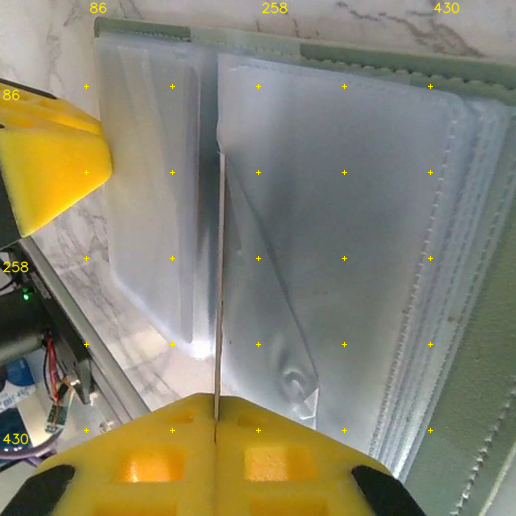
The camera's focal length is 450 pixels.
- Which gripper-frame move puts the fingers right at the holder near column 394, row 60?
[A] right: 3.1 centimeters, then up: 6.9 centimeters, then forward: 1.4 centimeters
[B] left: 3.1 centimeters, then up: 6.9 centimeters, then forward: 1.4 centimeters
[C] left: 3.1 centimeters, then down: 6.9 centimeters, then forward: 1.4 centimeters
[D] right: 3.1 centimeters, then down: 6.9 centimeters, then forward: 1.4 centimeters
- A
